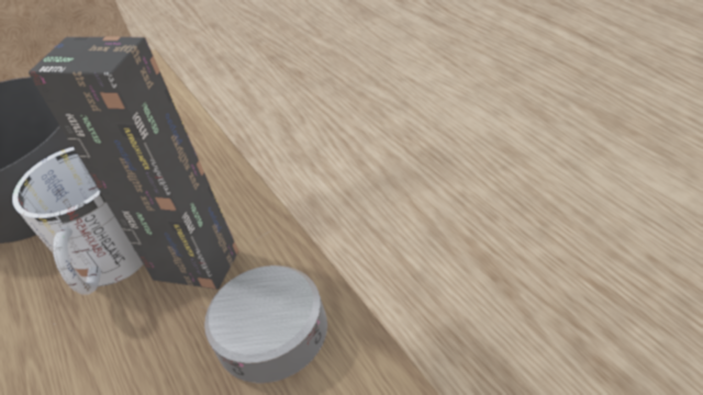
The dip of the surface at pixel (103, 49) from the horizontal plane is 0 degrees.
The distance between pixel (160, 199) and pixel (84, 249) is 11 cm.
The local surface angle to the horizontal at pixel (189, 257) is 90 degrees.
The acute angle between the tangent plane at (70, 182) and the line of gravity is 3 degrees.
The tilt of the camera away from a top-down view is 47 degrees.
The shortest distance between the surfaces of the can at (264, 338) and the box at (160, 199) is 3 cm.
